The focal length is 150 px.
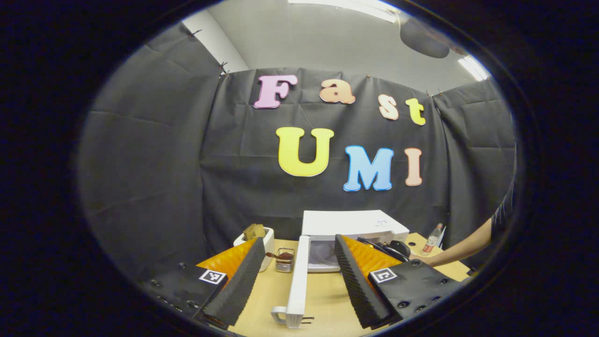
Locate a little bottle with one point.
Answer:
(433,238)

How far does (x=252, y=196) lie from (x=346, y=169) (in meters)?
0.594

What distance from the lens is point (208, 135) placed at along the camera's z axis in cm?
79.3

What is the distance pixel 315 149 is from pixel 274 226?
593 millimetres

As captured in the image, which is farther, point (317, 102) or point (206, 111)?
point (317, 102)

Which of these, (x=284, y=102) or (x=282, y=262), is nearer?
(x=282, y=262)

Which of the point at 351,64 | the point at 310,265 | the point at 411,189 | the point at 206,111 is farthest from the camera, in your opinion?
the point at 351,64

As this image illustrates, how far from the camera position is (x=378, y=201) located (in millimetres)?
888

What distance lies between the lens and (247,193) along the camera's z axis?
0.845m

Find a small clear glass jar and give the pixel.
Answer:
(284, 261)

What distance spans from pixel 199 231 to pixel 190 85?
3.483ft

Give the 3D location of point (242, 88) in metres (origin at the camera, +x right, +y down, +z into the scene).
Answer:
(-0.410, -0.679, 0.866)

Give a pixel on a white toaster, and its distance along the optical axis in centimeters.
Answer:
(269, 238), 58.3 centimeters

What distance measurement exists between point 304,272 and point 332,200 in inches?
25.49

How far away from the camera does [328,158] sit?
0.885 meters

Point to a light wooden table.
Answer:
(322, 304)

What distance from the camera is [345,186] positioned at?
2.910 ft

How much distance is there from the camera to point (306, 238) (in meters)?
0.445

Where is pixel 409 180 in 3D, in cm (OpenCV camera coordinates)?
(79.9, 7.6, 86.9)

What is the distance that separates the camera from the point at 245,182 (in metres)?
0.842

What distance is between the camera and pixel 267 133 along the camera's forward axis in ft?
2.885
